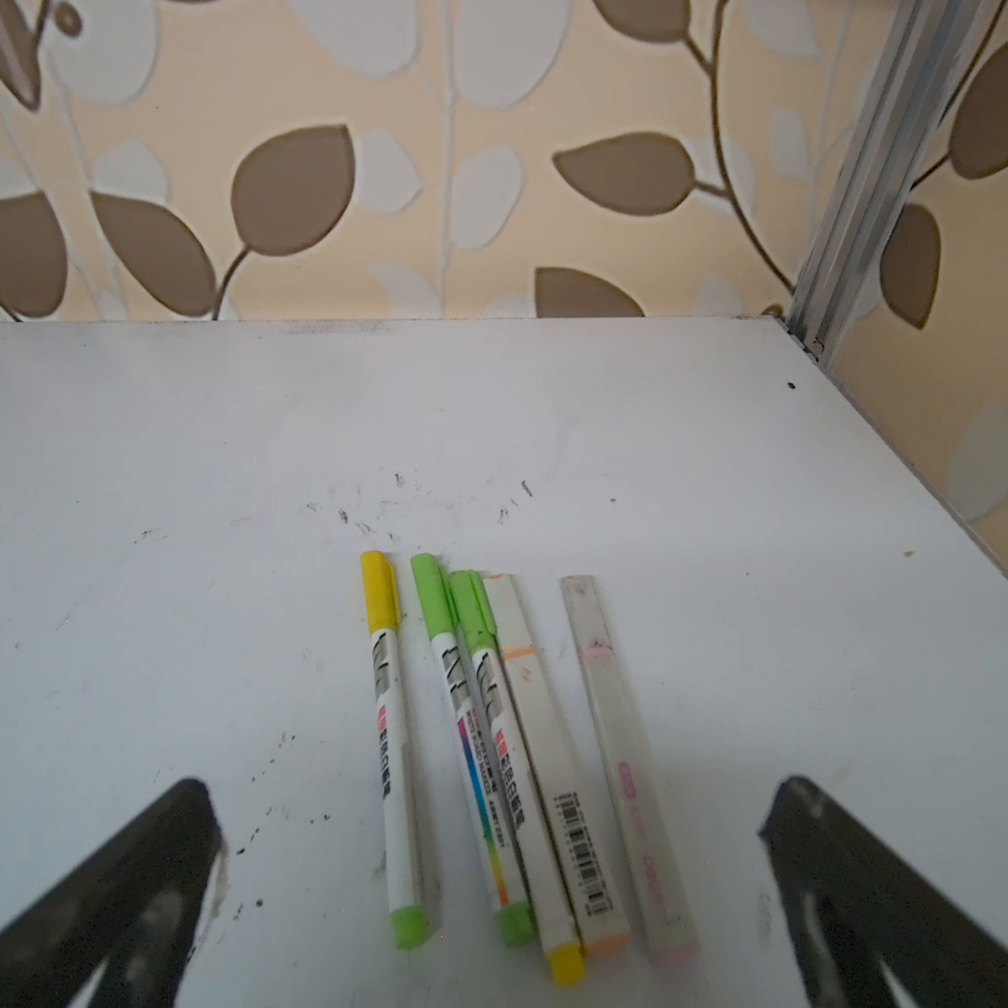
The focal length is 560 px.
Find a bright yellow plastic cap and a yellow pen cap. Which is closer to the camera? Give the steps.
Bright yellow plastic cap: pixel (564, 960), depth ≈ 15.9 cm
Yellow pen cap: pixel (374, 564), depth ≈ 25.5 cm
Comparison: 15.9 < 25.5
Closer to the camera: bright yellow plastic cap
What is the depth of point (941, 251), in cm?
39.1
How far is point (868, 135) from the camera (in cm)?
40.9
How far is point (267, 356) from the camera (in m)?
0.412
